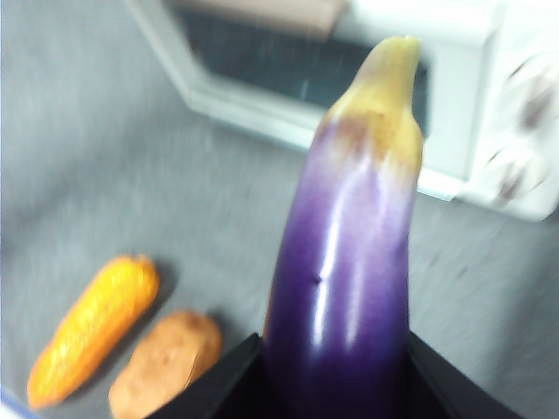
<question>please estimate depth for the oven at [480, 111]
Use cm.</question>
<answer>It's 28.5 cm away.</answer>
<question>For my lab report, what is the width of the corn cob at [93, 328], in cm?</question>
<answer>It's about 4.6 cm across.</answer>
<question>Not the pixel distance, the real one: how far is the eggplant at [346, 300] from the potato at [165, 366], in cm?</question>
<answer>They're about 27.4 cm apart.</answer>
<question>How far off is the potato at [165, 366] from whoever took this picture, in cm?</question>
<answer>32.5 cm from the camera.</answer>
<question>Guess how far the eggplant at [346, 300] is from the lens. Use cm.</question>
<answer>I'd say 9.2 cm.</answer>
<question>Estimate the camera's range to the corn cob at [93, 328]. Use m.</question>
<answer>0.365 m, roughly.</answer>
